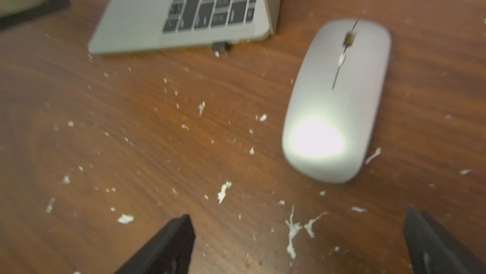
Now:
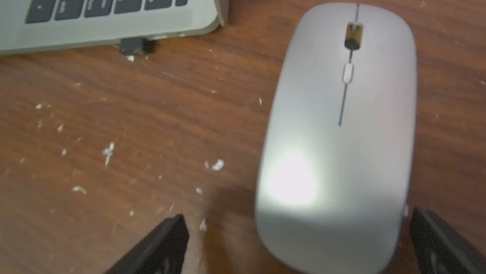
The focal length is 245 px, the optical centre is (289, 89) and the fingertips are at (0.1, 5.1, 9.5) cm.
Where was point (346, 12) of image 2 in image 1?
[348, 25]
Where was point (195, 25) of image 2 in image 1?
[255, 34]
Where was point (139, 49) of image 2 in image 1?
[222, 48]
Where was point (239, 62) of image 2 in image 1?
[280, 57]
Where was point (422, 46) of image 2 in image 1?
[402, 49]
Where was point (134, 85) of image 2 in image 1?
[218, 70]
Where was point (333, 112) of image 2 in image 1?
[330, 82]
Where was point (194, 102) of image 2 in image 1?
[252, 80]
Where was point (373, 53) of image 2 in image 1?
[359, 49]
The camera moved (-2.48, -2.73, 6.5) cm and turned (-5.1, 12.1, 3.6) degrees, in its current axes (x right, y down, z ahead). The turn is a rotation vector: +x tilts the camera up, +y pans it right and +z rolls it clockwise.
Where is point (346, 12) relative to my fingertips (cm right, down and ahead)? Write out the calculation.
Same point in image 1: (348, 25)
Lens distortion: small
Corrected for the turn = (348, 25) rotated by (5.1, -12.1, -3.6) degrees = (291, 1)
Disparity in x = 291 - 346 = -55 px
Pixels from centre = 291 - 289 = 2 px
Depth = (focal length * move right - pixels from centre * move ahead) / disparity = (245 * (-2.48) - 2 * 6.5) / (-55) = (-607.6 - 13) / (-55) = -620.6 / (-55) = 11.3 cm
Right of the camera ~ 2.6 cm
Down from the camera ~ -3.3 cm
Offset = (right, down, depth) - fingertips = (2.6, -3.3, 11.3) - (0.1, 5.1, 9.5) = (2.5, -8.4, 1.8) cm
If I closed now, would that point be between the fingertips? no
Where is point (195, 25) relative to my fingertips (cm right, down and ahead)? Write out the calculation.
Same point in image 1: (255, 34)
Lens distortion: small, but non-square pixels can throw off triangulation
Depth ~ 13.1 cm
Right of the camera ~ -5.1 cm
Down from the camera ~ -3.2 cm
Offset = (right, down, depth) - fingertips = (-5.1, -3.2, 13.1) - (0.1, 5.1, 9.5) = (-5.2, -8.3, 3.6) cm
If I closed now, would that point be between the fingertips? no
